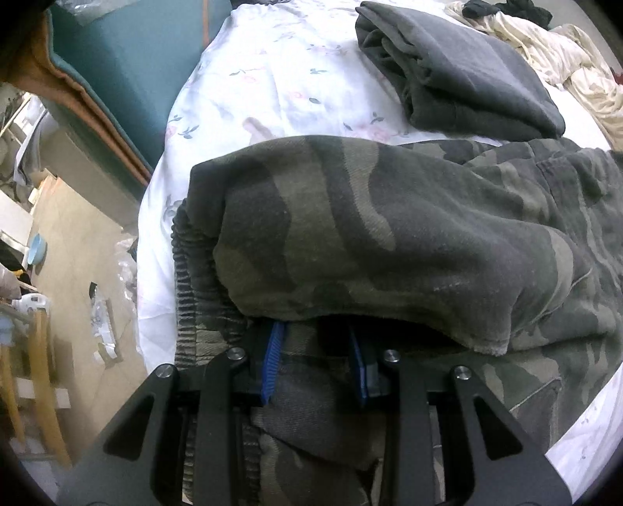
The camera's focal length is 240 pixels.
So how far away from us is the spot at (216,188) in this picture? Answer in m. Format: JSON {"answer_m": 0.086}
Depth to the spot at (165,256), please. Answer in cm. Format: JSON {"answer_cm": 12.8}
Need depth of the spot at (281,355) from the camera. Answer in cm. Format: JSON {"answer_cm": 9.3}
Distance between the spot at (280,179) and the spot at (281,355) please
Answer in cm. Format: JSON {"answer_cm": 7.0}
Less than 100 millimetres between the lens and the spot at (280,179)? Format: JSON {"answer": true}
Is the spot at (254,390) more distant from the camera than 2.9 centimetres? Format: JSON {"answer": true}
